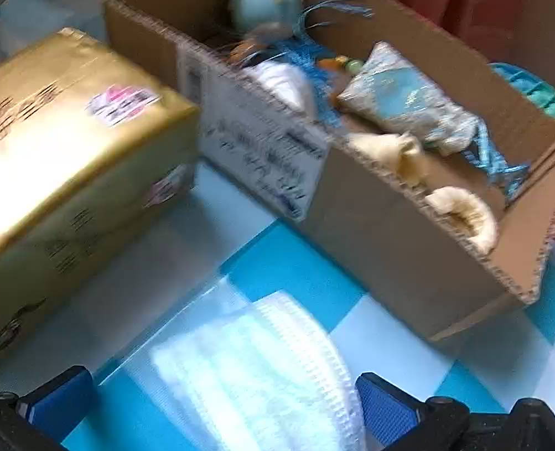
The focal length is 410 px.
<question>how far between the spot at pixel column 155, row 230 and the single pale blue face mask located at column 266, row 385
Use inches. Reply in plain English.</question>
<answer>Close to 3.6 inches.</answer>
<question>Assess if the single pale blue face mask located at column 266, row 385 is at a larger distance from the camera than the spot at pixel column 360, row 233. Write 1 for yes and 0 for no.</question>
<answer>0</answer>
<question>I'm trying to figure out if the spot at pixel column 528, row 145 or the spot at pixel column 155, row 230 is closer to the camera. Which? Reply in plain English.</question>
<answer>The spot at pixel column 155, row 230 is nearer.</answer>
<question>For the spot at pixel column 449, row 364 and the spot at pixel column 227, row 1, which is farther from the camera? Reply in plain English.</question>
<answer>The spot at pixel column 227, row 1 lies farther out.</answer>
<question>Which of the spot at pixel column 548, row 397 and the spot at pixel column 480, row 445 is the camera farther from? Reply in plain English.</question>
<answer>The spot at pixel column 548, row 397.</answer>
